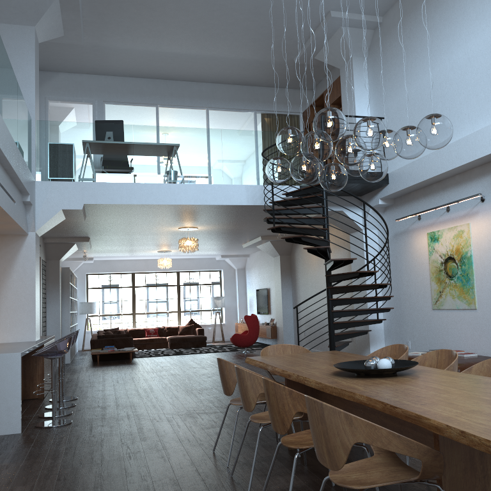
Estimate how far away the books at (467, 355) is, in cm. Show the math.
Opposite edges: (457, 354), (477, 355)
True span ~ 26.7 cm
Span in the image = sqrt((477 - 457)**2 + (355 - 354)**2) = 20 px
Focal length ~ 570 px
Distance from the camera = focal length * true span / span in the image = 570 * 26.7 / 20 = 761.0 cm
